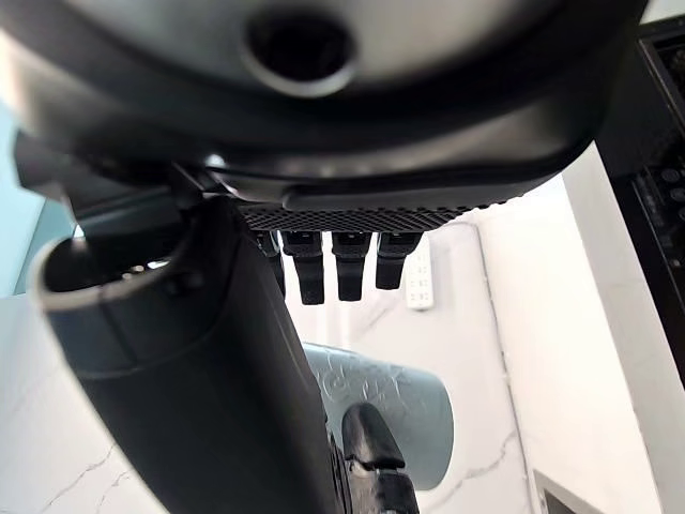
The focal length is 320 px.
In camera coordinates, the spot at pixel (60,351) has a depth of 4.5 centimetres.
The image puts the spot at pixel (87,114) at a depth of 4.5 centimetres.
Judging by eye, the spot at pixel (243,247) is 6.2 centimetres from the camera.
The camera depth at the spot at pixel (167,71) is 4.3 centimetres.
